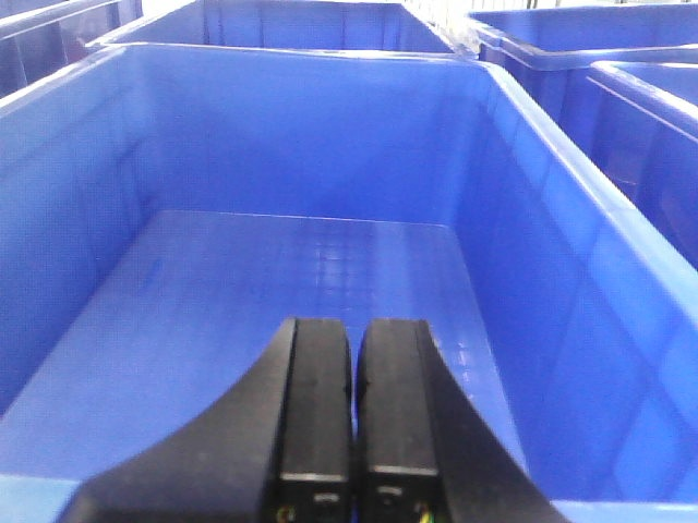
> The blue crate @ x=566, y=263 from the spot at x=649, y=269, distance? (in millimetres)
69 millimeters
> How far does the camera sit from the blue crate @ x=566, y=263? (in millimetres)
266 millimeters
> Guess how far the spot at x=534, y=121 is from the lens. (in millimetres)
332 millimeters
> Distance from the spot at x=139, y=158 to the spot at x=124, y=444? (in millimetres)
261 millimeters
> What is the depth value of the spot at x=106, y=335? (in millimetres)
374 millimeters
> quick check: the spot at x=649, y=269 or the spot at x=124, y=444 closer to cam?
The spot at x=649, y=269
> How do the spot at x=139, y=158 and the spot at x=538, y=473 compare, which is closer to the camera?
The spot at x=538, y=473
